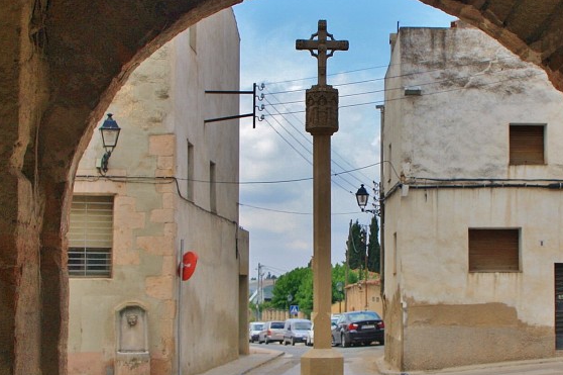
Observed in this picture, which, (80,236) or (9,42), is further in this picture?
(80,236)

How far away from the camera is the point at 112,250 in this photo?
16.3 metres

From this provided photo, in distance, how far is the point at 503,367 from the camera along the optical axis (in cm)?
1846

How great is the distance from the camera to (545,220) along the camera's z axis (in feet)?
64.0

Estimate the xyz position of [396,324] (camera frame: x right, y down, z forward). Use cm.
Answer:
(255, 305, 2021)

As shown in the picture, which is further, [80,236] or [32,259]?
[80,236]

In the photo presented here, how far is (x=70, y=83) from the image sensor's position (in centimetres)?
454

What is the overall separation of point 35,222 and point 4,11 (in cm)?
96

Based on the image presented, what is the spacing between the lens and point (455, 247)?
1950 centimetres

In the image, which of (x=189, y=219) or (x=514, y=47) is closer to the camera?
(x=514, y=47)

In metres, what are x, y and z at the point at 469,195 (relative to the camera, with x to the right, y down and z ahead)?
(4.07, 0.17, 19.66)

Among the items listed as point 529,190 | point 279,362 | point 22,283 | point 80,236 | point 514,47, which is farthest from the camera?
point 279,362

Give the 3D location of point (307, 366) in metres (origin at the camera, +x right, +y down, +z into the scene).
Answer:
(0.31, 2.15, 10.97)

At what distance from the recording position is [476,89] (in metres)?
20.0

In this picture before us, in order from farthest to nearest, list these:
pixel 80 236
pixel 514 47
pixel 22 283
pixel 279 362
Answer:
1. pixel 279 362
2. pixel 80 236
3. pixel 514 47
4. pixel 22 283

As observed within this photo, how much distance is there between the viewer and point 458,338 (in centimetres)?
1927

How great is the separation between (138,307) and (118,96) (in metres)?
3.75

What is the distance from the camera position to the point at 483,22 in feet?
16.1

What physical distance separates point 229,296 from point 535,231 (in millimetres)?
7794

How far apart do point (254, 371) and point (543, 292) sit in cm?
667

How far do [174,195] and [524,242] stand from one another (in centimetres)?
777

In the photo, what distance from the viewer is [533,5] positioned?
15.4 feet

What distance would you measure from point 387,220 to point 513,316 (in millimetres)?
4753
